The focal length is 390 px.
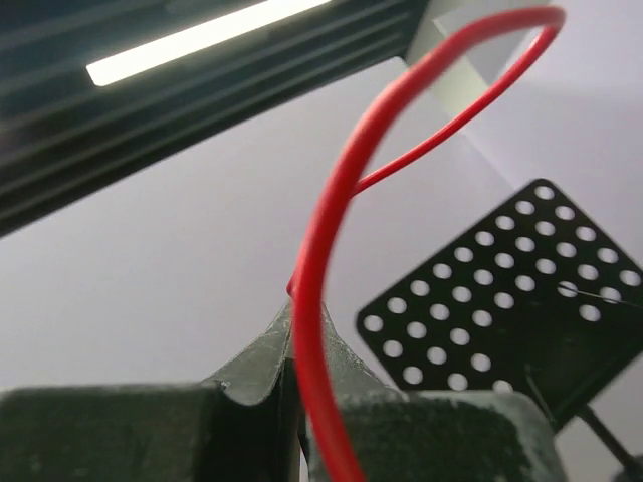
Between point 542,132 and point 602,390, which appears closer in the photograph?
point 602,390

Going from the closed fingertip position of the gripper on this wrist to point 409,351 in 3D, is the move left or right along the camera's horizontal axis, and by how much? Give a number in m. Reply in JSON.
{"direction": "right", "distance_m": 0.120}

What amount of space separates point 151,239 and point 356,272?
0.408 metres

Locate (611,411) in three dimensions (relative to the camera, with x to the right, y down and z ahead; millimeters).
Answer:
(432, 254, 590)

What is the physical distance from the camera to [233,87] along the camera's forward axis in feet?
6.351

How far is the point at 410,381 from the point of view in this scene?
1.722ft

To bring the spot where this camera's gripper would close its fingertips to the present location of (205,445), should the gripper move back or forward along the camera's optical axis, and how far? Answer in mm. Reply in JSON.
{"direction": "back", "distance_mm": 113}

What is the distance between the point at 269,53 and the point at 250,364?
206.1 centimetres

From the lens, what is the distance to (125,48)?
1.457m

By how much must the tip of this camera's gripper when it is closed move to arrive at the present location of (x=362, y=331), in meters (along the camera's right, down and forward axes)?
(0.056, 0.098, 0.400)

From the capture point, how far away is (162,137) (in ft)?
6.230

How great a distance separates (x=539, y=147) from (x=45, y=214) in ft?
6.681

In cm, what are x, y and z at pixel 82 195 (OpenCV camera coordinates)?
(-118.1, -23.6, 186.9)

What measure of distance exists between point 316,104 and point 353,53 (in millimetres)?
1594

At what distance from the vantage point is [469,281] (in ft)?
1.870

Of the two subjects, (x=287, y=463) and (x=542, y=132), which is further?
(x=542, y=132)

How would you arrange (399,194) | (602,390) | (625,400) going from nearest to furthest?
(602,390), (625,400), (399,194)

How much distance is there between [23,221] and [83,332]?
1.509m

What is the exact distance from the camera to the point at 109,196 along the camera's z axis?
2.463 feet

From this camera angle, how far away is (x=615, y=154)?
729 millimetres

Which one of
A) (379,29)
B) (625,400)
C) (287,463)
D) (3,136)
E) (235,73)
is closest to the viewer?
(287,463)

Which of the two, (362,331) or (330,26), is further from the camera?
(330,26)

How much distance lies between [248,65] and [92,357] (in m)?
1.637

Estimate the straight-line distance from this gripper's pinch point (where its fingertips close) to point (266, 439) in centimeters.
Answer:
9.9

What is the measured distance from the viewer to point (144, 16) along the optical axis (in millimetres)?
1414

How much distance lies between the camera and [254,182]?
819mm

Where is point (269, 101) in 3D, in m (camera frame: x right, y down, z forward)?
(-0.324, -0.792, 2.172)
